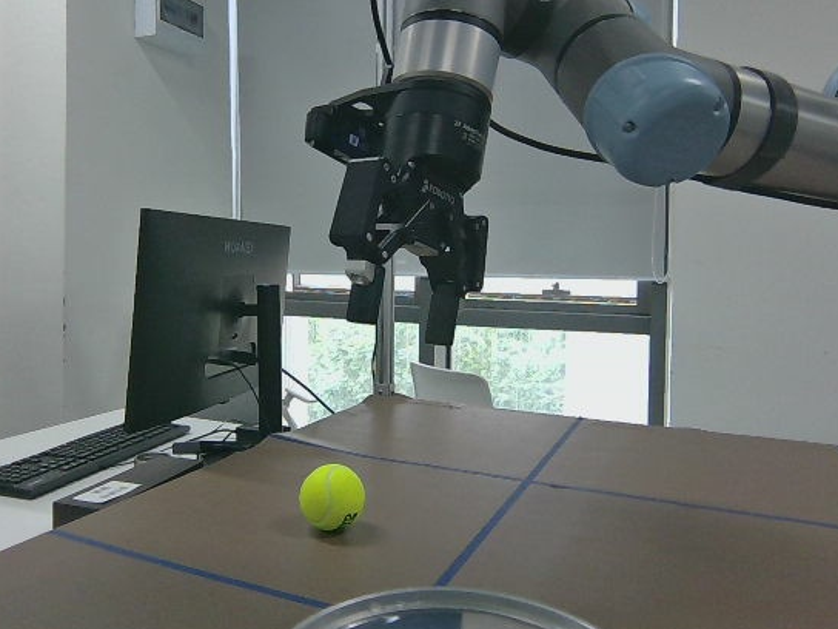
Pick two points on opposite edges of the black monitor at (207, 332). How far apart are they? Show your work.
Real span ≈ 31.0 cm
Edges: (202, 408), (216, 217)
Span in pixels = sqrt((216 - 202)^2 + (408 - 217)^2) = 192 px
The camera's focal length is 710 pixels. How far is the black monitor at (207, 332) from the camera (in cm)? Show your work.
Distance = focal length * real span / span in pixels = 710 * 31.0 / 192 = 114.6 cm
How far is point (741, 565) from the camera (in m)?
0.678
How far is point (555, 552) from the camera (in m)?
0.699
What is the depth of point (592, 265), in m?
2.509
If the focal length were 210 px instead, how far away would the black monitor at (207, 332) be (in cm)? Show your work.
Distance = focal length * real span / span in pixels = 210 * 31.0 / 192 = 33.9 cm
